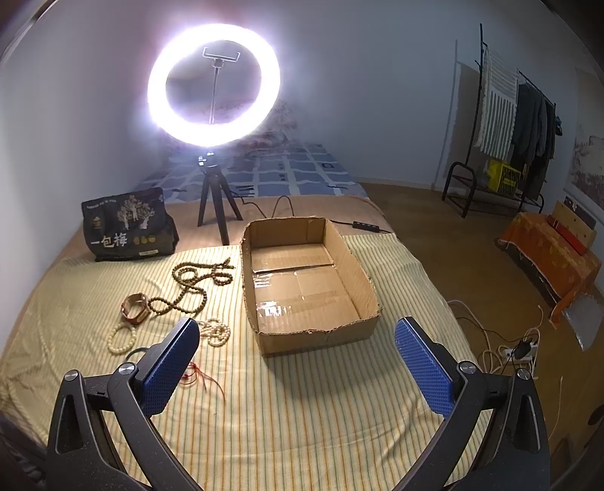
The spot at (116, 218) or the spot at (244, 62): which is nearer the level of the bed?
The spot at (116, 218).
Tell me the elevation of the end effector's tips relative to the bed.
182 mm.
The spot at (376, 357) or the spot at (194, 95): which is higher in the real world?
The spot at (194, 95).
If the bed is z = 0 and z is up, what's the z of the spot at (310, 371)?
0 mm.
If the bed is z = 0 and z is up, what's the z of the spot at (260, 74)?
355 mm.
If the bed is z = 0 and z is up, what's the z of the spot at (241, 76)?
352 mm.
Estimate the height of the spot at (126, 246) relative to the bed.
39 mm.
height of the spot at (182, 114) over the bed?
284 mm.
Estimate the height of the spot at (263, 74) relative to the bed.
355 mm.
